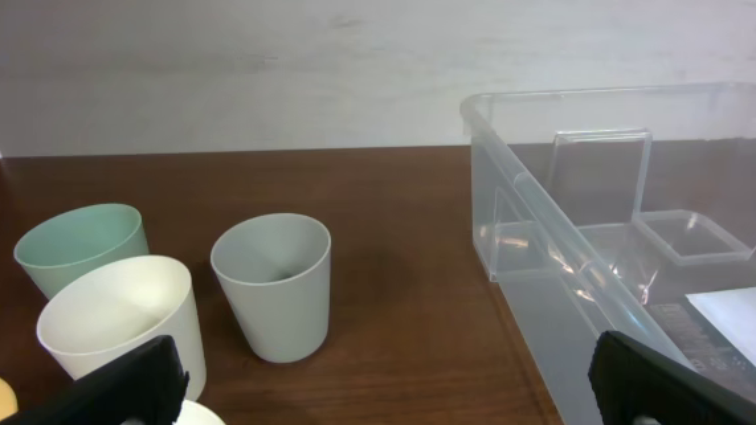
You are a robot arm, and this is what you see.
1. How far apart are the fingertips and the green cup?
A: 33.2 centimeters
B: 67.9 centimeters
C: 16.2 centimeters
A
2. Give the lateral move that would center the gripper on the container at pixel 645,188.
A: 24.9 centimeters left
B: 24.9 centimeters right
B
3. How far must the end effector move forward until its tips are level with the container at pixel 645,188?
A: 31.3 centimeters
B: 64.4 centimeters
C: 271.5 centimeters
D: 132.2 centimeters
A
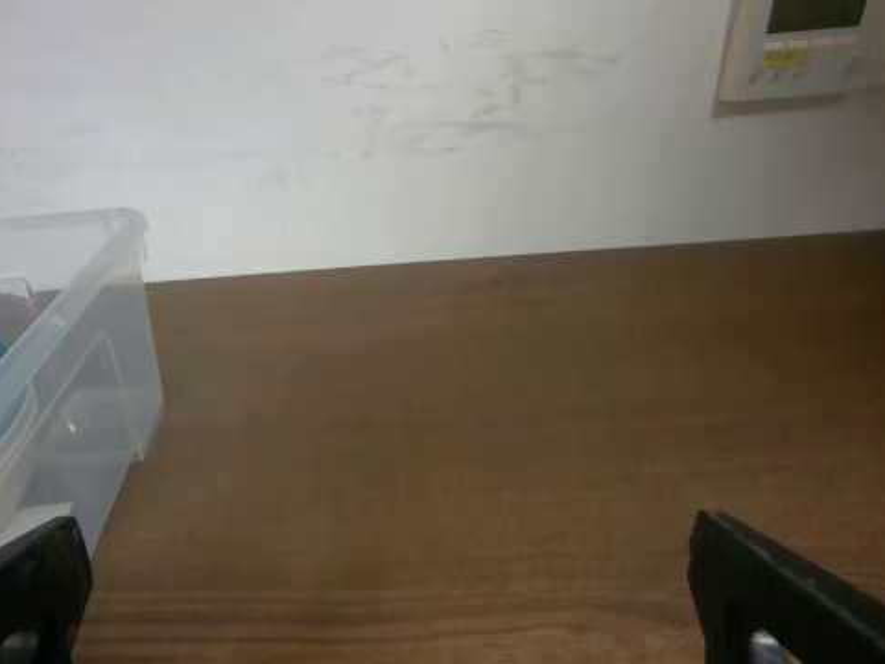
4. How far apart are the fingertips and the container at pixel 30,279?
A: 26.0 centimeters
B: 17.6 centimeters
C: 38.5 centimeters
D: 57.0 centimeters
C
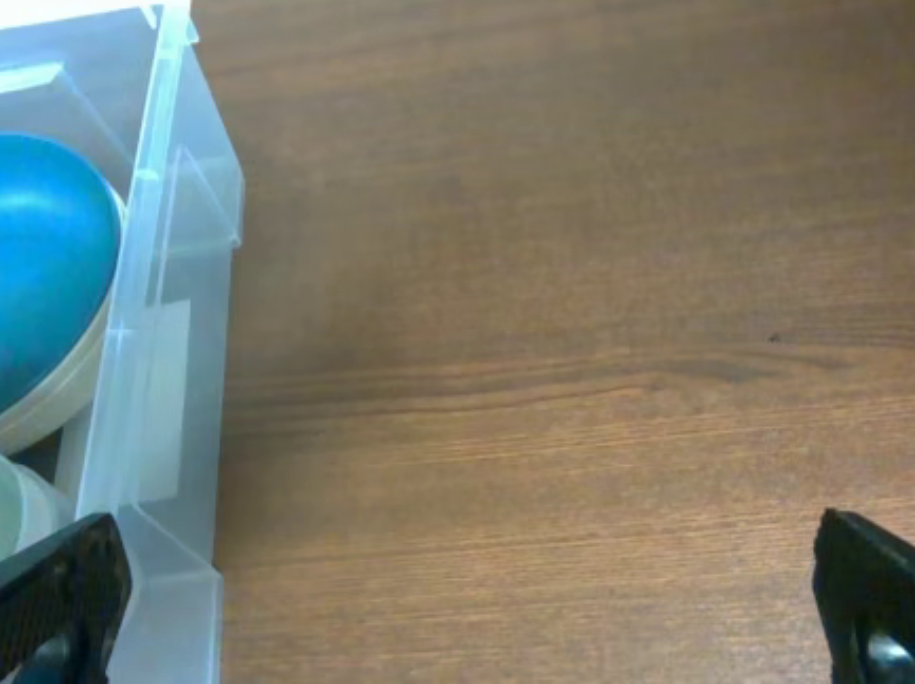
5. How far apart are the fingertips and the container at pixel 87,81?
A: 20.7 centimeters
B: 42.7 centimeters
B
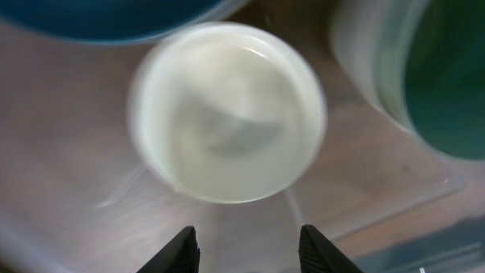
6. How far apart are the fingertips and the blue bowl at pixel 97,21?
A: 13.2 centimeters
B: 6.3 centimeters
A
